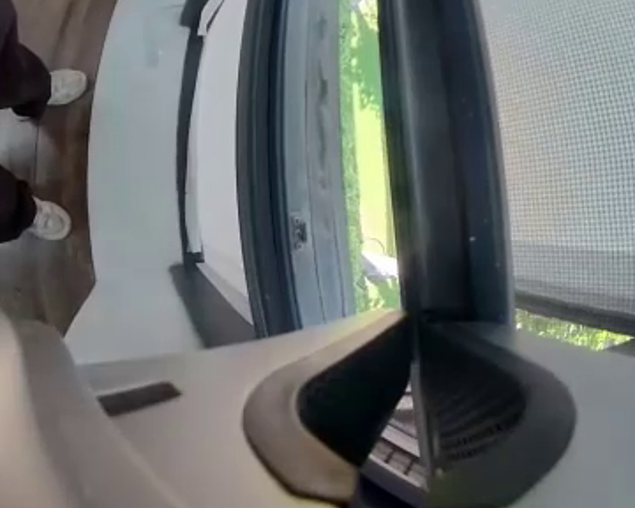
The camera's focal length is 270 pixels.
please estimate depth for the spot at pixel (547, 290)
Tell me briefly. The depth is 267 mm.
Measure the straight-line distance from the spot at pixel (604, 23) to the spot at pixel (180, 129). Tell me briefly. approx 1163 mm
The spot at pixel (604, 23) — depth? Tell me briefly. The depth is 100 mm.
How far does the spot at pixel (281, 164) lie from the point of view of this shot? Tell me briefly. It's about 244 mm away.
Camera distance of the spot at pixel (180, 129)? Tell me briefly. 914 mm, roughly.
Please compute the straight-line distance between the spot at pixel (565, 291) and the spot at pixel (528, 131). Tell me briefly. ~223 mm
